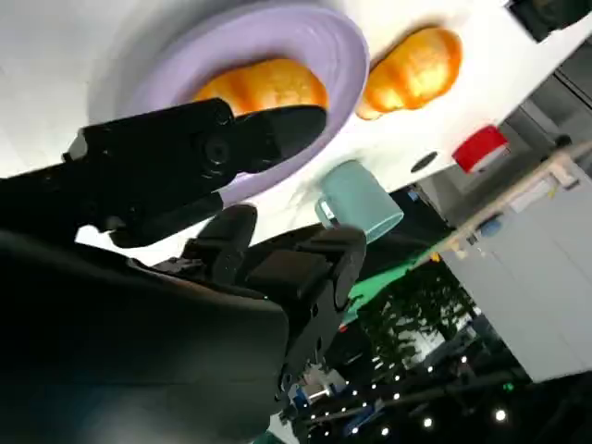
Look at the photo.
Prompt: Distance of the spot at column 431, row 379 from the lens in metres?
Response: 4.63 m

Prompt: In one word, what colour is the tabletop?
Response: White

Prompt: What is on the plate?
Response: A golden-brown bread roll is on the plate.

Prompt: i need the depth for the spot at column 421, row 325
Give it in metres.
Response: 4.07 m

Prompt: What depth does the camera see the teal mug @ column 360, row 205 at in metres?
Response: 0.45 m

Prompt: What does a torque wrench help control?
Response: How tightly a bolt is turned

Prompt: How much distance separates the camera from the purple plate @ column 329, row 45 in metres?
Response: 0.26 m

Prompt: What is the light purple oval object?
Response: It is a plate.

